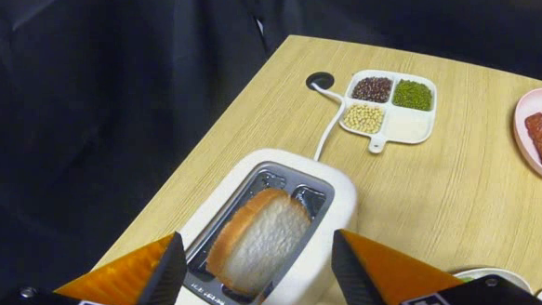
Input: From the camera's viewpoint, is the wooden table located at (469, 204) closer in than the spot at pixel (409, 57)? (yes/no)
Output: Yes.
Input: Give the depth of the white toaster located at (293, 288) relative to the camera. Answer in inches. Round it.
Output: 8in.
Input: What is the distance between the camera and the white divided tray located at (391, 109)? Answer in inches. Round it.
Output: 18in.
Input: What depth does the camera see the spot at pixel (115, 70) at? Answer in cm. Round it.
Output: 68cm.
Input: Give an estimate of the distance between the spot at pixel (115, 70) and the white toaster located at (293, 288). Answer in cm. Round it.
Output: 73cm.
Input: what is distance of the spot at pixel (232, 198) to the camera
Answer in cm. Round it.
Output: 26cm.
